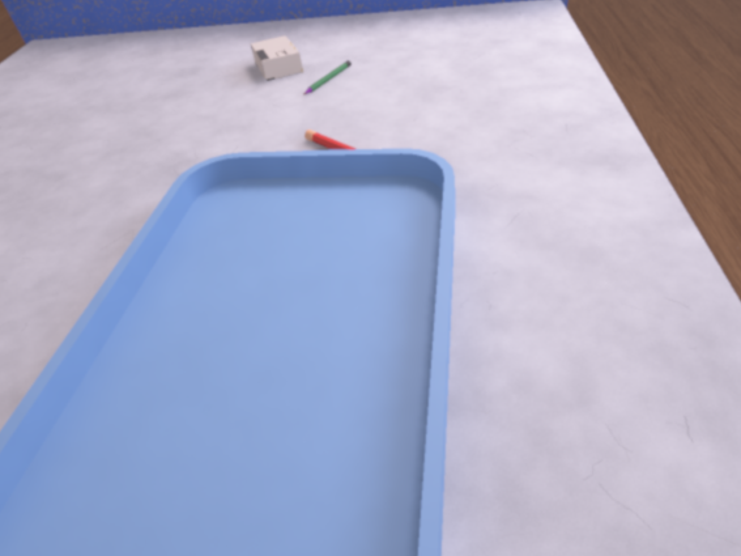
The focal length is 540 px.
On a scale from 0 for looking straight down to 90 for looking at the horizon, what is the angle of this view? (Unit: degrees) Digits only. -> 47
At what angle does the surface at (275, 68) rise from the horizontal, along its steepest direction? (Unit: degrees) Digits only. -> 90
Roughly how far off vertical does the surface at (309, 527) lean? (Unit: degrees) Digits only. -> 90
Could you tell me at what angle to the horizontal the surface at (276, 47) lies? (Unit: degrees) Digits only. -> 0
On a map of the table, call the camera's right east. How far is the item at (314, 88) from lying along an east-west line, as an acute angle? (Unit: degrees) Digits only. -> 57
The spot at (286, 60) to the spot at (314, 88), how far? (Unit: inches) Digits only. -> 2.5
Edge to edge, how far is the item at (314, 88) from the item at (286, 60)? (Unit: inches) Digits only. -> 1.6
